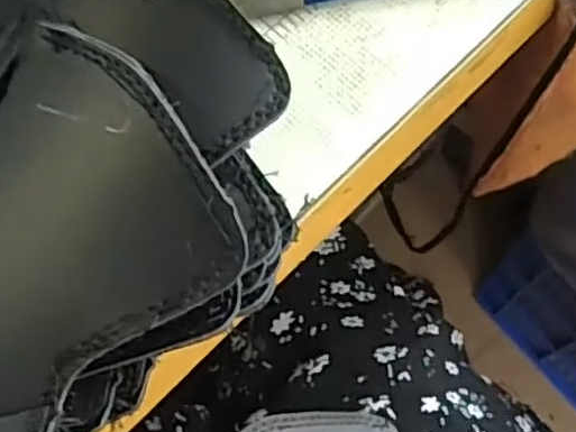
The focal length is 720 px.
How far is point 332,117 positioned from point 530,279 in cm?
65.7

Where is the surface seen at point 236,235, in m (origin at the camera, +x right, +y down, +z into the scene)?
(-0.012, 0.004, 0.167)

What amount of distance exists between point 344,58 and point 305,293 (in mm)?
180

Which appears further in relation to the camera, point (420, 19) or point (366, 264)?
point (366, 264)

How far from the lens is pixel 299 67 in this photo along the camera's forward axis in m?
0.228

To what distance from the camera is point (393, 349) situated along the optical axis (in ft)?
1.189

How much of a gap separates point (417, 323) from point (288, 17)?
21.1cm

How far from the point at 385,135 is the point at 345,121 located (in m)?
0.013

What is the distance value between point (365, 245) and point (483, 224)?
2.012ft

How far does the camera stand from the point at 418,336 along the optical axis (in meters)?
0.382

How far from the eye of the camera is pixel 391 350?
0.361 metres

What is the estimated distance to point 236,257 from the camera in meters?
0.167

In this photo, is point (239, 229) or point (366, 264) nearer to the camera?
point (239, 229)

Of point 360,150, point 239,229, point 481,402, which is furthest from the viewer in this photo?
point 481,402

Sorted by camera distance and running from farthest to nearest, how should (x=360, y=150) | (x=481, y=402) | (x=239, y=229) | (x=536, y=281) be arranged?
1. (x=536, y=281)
2. (x=481, y=402)
3. (x=360, y=150)
4. (x=239, y=229)

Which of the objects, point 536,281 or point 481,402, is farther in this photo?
point 536,281

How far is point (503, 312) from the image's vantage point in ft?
3.166

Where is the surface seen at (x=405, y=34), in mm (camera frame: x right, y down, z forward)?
(38, -58, 229)

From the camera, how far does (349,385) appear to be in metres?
0.347

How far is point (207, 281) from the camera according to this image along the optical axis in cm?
16.7

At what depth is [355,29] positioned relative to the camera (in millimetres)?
231

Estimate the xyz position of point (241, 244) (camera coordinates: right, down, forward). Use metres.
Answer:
(-0.010, 0.006, 0.167)

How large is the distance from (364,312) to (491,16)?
19.3cm
